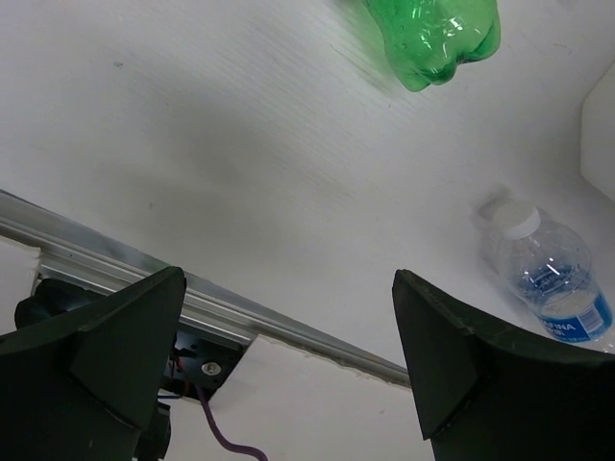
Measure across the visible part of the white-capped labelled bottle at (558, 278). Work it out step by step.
Physical span ≈ 7.5 cm
Endpoints: (528, 305), (590, 251)
Span in pixels = √((590 − 528)² + (305 − 251)²) = 82 px
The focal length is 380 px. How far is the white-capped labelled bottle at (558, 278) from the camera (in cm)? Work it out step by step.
Depth = focal length × physical span / span in pixels = 380 × 7.5 / 82 = 34.8 cm
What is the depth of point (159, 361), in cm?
12.6
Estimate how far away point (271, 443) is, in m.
0.475
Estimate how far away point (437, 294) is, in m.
0.113
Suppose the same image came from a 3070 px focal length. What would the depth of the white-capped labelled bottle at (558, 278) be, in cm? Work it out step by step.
Depth = focal length × physical span / span in pixels = 3070 × 7.5 / 82 = 280.8 cm
